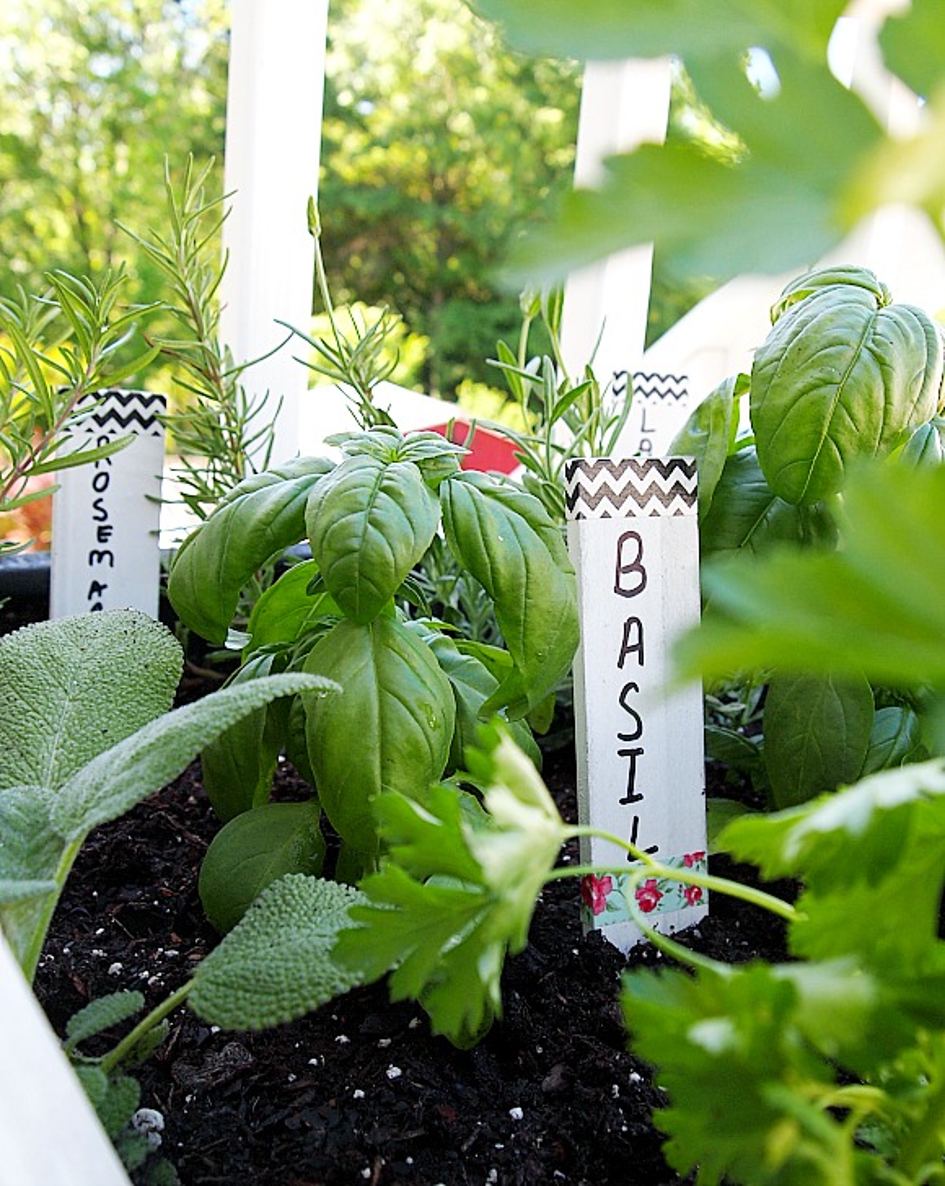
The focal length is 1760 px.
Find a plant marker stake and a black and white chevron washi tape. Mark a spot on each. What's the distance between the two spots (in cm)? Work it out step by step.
Plant marker stake: at (634, 683), depth ≈ 51.8 cm
Black and white chevron washi tape: at (629, 487), depth ≈ 51.5 cm
Gap in the image plane ≈ 5.8 cm
Depth gap = 51.8 − 51.5 = 0.3 cm
Straight-line distance = √(gap in the image plane² + depth gap²) = √(5.8² + 0.3²) = 5.8 cm
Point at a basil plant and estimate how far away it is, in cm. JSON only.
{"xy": [364, 642], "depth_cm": 46.5}
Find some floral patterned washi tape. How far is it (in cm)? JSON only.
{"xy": [644, 893], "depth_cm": 51.3}
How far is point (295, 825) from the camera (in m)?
0.492
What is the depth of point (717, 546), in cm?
56.7
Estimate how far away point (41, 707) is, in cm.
46.3
